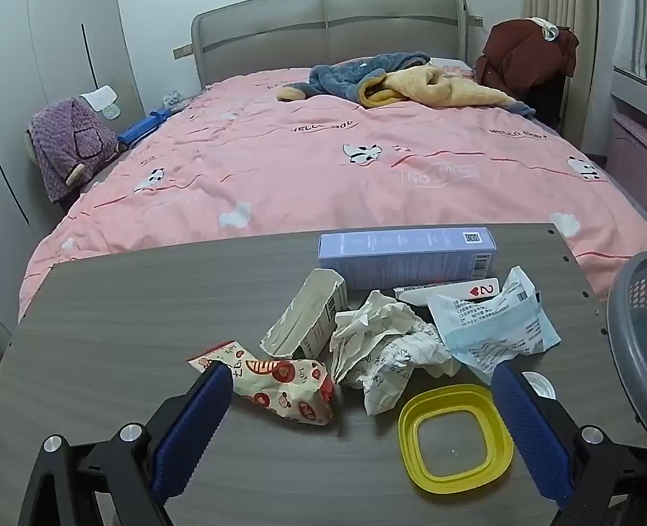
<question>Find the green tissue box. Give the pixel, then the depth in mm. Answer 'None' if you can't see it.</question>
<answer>None</answer>
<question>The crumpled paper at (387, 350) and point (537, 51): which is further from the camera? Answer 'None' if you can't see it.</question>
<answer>Of the crumpled paper at (387, 350) and point (537, 51), the one farther from the camera is point (537, 51).</answer>
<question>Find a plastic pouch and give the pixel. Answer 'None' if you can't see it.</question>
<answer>(492, 334)</answer>
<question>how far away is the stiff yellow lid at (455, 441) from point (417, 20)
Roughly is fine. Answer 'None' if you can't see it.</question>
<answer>Point (417, 20) and the stiff yellow lid at (455, 441) are 2324 millimeters apart.</answer>
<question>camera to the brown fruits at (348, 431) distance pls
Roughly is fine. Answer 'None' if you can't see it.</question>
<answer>None</answer>
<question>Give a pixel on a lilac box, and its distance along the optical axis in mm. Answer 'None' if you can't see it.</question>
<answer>(408, 261), 259 millimeters</answer>
